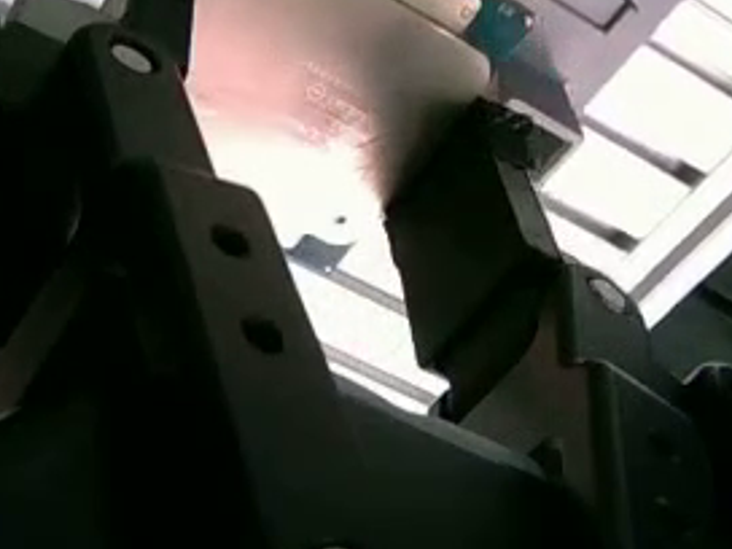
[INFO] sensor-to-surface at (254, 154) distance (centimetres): 15.4
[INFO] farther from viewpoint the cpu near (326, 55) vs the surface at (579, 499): cpu near (326, 55)
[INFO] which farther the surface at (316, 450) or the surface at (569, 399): surface at (569, 399)
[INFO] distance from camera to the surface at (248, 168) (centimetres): 15.5
